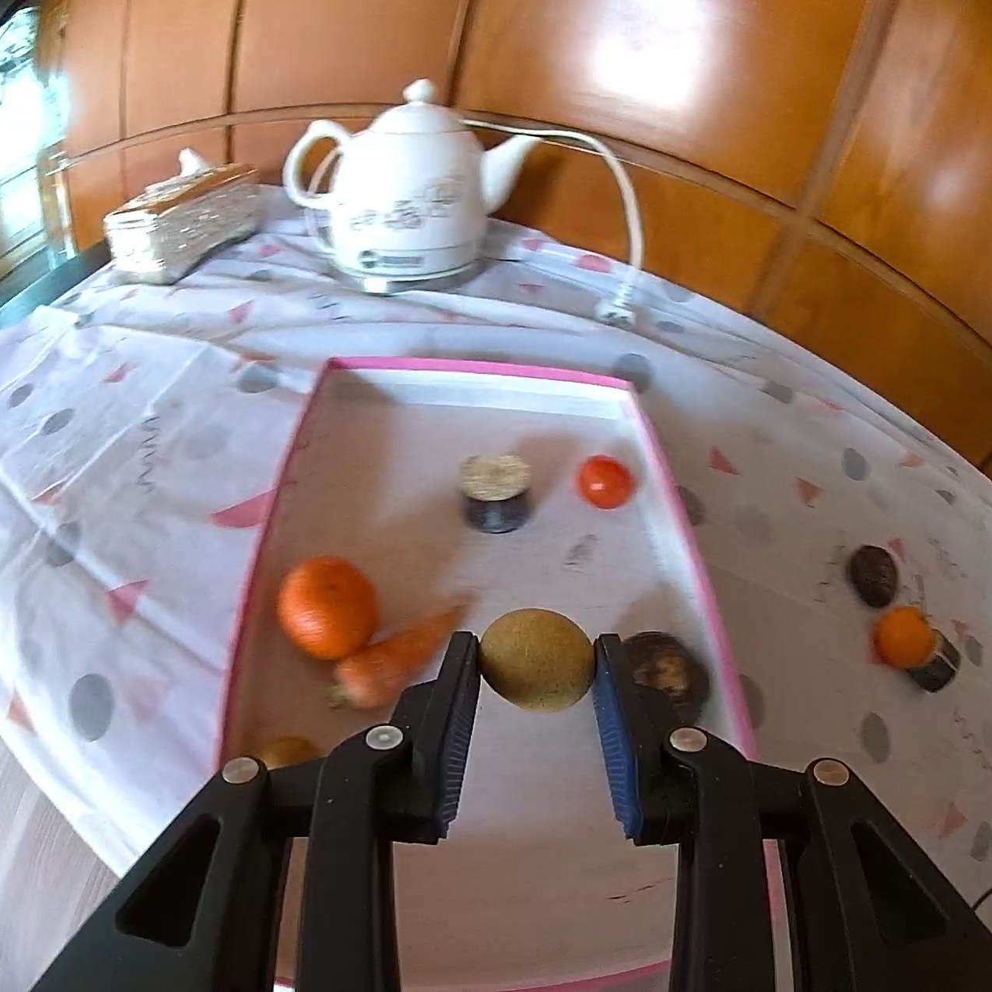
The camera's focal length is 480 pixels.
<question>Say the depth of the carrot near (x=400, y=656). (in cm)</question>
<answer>Approximately 16.7 cm</answer>
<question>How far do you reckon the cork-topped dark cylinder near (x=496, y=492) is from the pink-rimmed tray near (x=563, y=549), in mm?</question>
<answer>Approximately 45 mm</answer>
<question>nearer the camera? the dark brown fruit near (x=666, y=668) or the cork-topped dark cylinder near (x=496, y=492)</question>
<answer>The dark brown fruit</answer>
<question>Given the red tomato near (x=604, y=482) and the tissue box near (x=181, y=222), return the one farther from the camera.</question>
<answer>The tissue box</answer>
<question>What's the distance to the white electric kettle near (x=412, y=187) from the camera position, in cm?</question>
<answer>Approximately 31.1 cm</answer>
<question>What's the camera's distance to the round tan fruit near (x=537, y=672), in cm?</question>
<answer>Approximately 10.5 cm</answer>
